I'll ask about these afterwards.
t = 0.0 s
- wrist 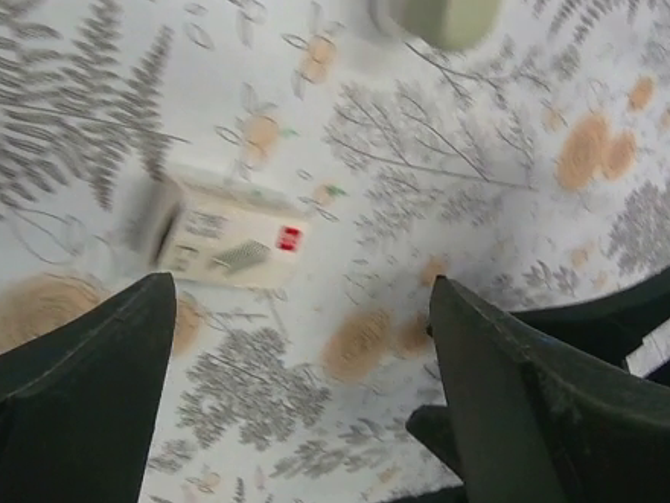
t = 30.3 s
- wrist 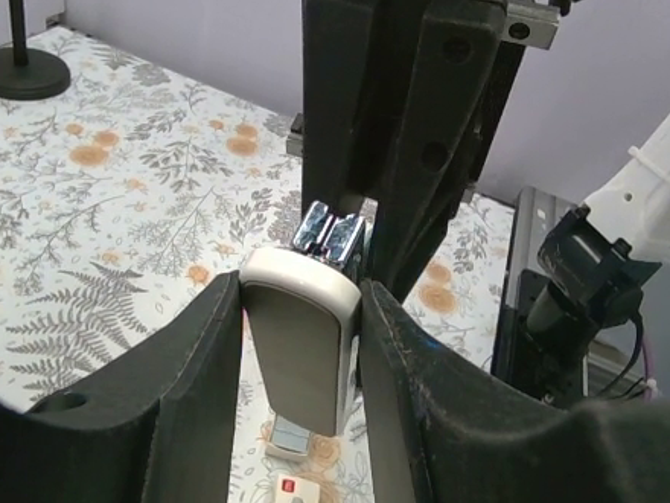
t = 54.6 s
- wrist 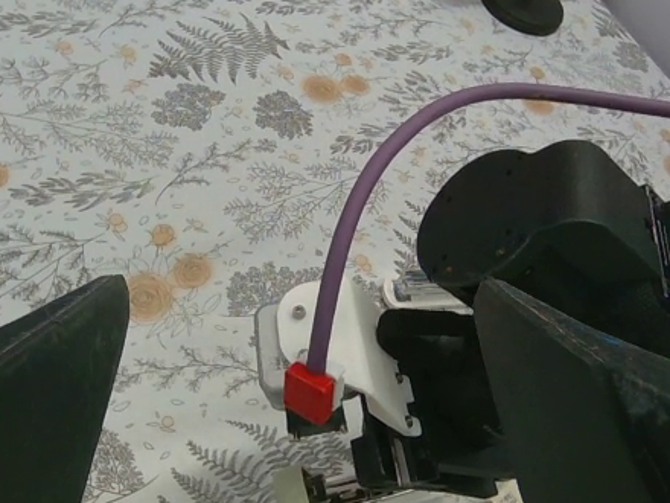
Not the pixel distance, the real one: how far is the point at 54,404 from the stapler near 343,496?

Somewhere around 29.3cm.

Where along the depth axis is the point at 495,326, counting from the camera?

Close to 13.9cm.

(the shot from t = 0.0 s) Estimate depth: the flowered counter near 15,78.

Roughly 15.9cm.

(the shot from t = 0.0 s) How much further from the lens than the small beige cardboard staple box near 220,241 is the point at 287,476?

Looks like 10.7cm.

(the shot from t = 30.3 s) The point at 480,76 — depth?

Depth: 16.4cm.

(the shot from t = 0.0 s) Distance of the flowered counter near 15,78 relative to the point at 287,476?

roughly 22.8cm

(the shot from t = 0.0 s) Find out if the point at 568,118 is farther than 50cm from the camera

no

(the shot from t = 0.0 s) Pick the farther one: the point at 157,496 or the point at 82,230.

The point at 157,496, I'd say.

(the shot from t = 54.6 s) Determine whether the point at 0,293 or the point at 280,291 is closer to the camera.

Looks like the point at 0,293.

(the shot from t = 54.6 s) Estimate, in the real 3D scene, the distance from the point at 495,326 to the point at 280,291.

approx 34.2cm

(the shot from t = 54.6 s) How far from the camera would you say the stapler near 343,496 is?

Roughly 36.8cm from the viewpoint.

